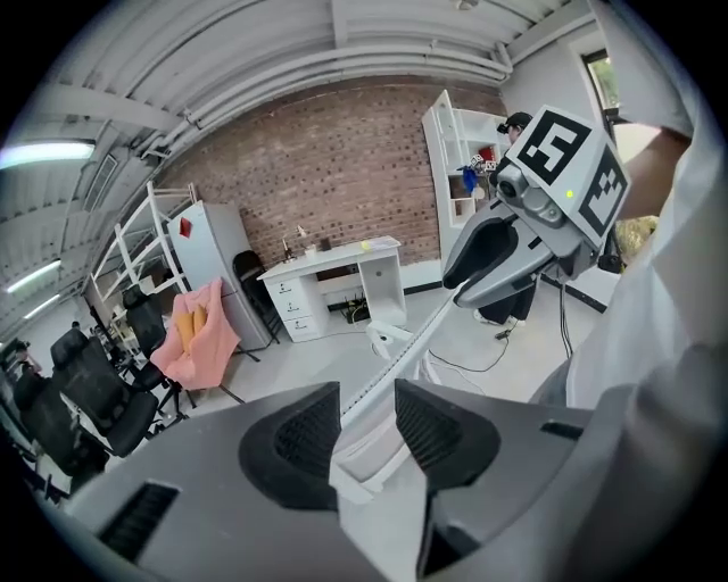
Prompt: For this image, determine the depth of the point at (388, 180). [cm]
Response: approximately 154 cm

Prompt: Range to the point at (357, 306)? [cm]
Response: approximately 192 cm

Prompt: What's the depth of the point at (481, 198) in this frame? [cm]
Response: approximately 137 cm

Prompt: Next, the distance between the point at (481, 198) and the point at (388, 180). [cm]
Response: approximately 94 cm

Prompt: Kindly provide the distance between the point at (361, 272) and the point at (251, 356). [cm]
Response: approximately 131 cm

Prompt: What's the length of the vector from the point at (357, 306) to the point at (439, 246)? [cm]
Response: approximately 116 cm

Prompt: What's the depth of the point at (439, 246) in this frame? [cm]
Response: approximately 185 cm

